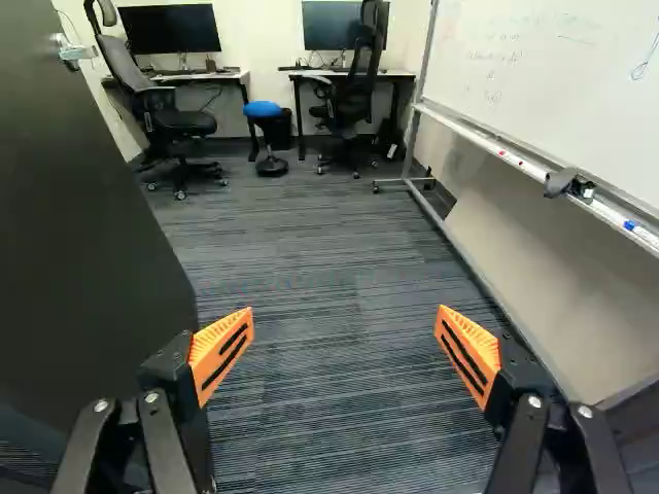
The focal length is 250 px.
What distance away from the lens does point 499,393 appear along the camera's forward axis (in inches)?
4.37

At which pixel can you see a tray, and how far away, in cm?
(525, 166), 85.7 cm

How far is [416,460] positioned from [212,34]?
135.45 inches

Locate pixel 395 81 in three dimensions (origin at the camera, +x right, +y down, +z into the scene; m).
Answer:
(0.634, -1.930, 2.663)

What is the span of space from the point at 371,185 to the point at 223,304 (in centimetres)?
162.5

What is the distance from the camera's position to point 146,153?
2649 mm

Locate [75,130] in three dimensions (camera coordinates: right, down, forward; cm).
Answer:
(-62.3, -30.3, 56.0)

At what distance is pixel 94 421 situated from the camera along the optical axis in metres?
0.092

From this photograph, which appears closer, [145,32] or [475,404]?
[475,404]

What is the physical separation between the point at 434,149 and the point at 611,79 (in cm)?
162.3

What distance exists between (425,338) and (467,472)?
1.534 ft

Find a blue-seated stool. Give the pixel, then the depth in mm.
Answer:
(263, 109), 2017 mm

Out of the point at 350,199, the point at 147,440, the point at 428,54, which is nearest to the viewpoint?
the point at 147,440

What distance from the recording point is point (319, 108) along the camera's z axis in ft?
7.296

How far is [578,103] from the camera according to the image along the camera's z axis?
2.329 ft

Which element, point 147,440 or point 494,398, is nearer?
point 147,440

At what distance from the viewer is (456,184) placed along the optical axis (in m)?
1.857

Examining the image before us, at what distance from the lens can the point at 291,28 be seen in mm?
2419

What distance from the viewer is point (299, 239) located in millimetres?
1627
